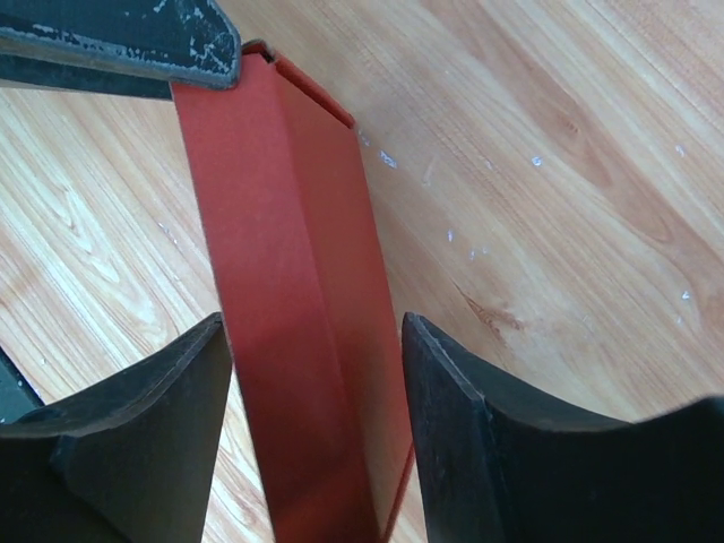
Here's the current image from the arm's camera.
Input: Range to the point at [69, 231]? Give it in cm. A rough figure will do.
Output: About 22 cm.
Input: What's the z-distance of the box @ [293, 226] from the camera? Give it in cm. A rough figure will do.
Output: I'd estimate 11 cm.
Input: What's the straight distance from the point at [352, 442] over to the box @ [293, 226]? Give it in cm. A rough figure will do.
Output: roughly 5 cm
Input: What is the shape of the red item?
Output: The red item is long and rectangular, like a narrow box.
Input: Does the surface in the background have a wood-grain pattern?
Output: Yes, the surface in the background has a wood-grain pattern.
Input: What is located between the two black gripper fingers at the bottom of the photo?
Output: A red object is located between the two black gripper fingers.
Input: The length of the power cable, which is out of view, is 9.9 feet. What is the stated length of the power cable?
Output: 9.9 feet
